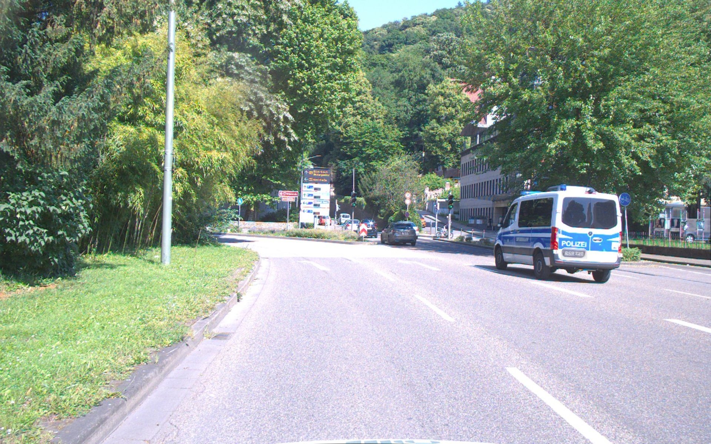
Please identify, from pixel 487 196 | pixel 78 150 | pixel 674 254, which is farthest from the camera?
pixel 487 196

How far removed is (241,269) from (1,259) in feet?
21.1

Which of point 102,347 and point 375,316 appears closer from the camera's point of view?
point 102,347

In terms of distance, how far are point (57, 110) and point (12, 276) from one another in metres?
2.87

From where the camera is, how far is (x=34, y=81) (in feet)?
32.4

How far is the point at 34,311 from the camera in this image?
7949mm

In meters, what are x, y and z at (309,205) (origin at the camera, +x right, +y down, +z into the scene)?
(-4.02, -0.96, 46.21)

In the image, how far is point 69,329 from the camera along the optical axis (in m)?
6.64

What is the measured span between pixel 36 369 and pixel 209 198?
19.0 meters

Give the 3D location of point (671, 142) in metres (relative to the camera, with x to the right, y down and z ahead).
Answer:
(13.68, -3.20, 26.34)

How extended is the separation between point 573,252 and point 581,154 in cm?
1333

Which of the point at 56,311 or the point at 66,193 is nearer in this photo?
the point at 56,311

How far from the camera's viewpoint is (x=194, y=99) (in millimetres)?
22086

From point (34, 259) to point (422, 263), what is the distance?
1332 centimetres

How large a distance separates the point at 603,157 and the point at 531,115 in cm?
394

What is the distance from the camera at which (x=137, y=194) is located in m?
16.1

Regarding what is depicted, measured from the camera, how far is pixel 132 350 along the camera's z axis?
5.83m

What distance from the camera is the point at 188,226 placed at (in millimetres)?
25291

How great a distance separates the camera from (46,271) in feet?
35.2

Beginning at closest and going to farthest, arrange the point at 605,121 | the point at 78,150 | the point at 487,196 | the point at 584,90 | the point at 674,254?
1. the point at 78,150
2. the point at 605,121
3. the point at 584,90
4. the point at 674,254
5. the point at 487,196

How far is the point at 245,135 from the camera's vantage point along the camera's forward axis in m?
26.5

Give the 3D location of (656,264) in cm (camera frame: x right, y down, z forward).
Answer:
(1364, 202, 2767)

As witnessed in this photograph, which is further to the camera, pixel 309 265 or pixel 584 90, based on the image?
pixel 584 90
